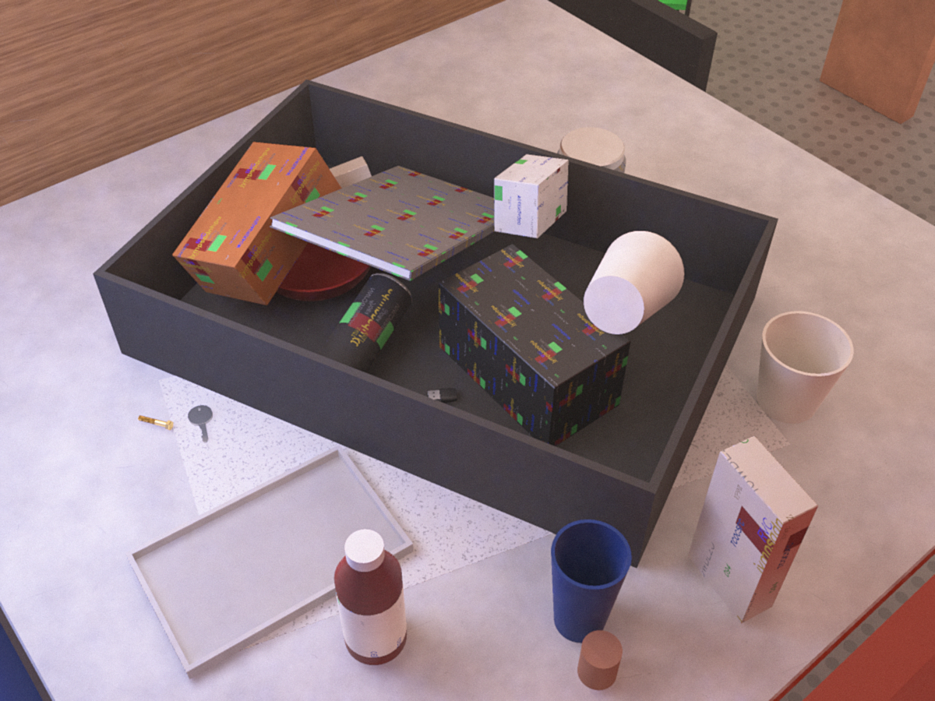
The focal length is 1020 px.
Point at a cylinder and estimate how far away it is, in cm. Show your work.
Pixel: (599, 660)
Opposite edges: (592, 689), (606, 631)
Size in pixels = √((606 - 592)² + (689 - 631)²) = 60 px
Physical size ≈ 5.1 cm
Distance = focal length · physical size / size in pixels = 1020 · 5.1 / 60 = 86.7 cm
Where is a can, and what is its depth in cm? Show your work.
Pixel: (368, 322)
Opposite edges: (347, 310), (389, 337)
Size in pixels = √((389 - 347)² + (337 - 310)²) = 50 px
Physical size ≈ 5.2 cm
Distance = focal length · physical size / size in pixels = 1020 · 5.2 / 50 = 106.1 cm
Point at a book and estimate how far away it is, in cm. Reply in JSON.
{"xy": [393, 221], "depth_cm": 107.4}
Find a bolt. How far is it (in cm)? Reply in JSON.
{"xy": [157, 422], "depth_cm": 104.3}
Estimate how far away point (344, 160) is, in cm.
132.9
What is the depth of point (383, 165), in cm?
130.2
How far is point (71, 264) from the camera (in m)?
1.216
